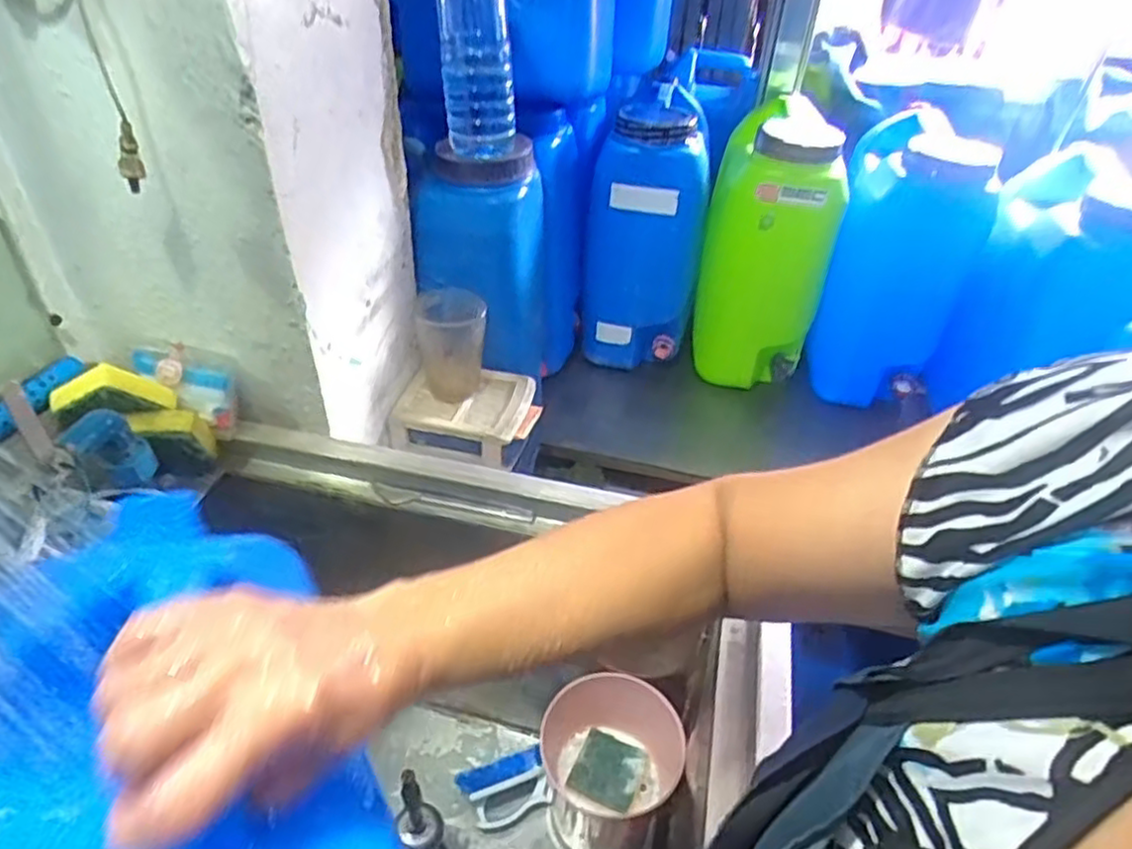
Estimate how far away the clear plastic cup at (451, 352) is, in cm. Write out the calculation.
Edges: (450, 287), (450, 403)
Physical size across the view ≈ 15.1 cm
Apparent size = 403 - 287 = 116 px
Focal length ≈ 700 px
Depth = focal length * physical size / apparent size = 700 * 15.1 / 116 = 91.1 cm
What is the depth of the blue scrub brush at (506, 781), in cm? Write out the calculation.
Edges: (455, 785), (541, 754)
Physical size across the view ≈ 10.8 cm
Apparent size = sqrt((541 - 455)^2 + (785 - 754)^2) = 91 px
Depth = focal length * physical size / apparent size = 700 * 10.8 / 91 = 83.1 cm
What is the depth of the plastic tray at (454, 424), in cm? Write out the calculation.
Edges: (398, 399), (533, 426)
Physical size across the view ≈ 18.7 cm
Apparent size = sqrt((533 - 398)^2 + (426 - 399)^2) = 138 px
Depth = focal length * physical size / apparent size = 700 * 18.7 / 138 = 94.9 cm
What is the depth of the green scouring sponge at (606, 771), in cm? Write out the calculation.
Edges: (576, 756), (644, 788)
Physical size across the view ≈ 8.4 cm
Apparent size = sqrt((644 - 576)^2 + (788 - 756)^2) = 75 px
Depth = focal length * physical size / apparent size = 700 * 8.4 / 75 = 78.4 cm
